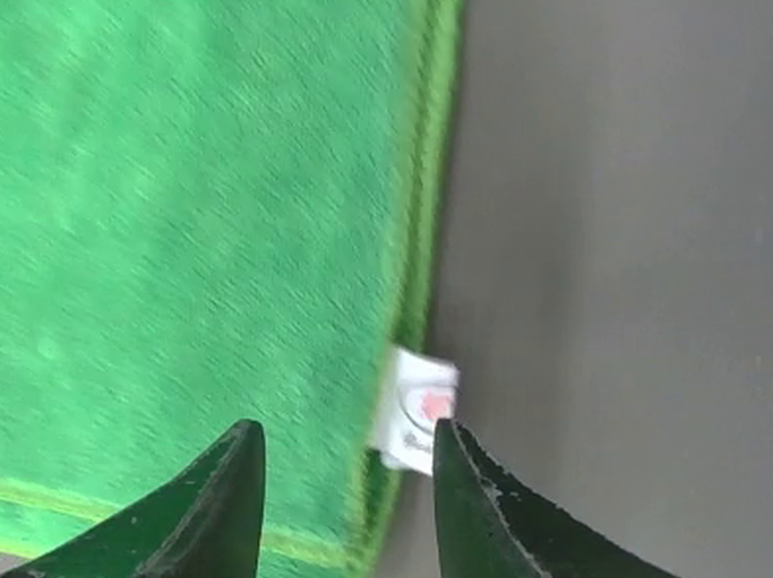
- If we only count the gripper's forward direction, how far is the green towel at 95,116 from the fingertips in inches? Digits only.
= 2.8
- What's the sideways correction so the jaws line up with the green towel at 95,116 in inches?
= left: 2.3
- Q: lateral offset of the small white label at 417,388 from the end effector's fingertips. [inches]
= right: 0.6
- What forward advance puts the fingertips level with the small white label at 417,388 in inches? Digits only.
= 0.7
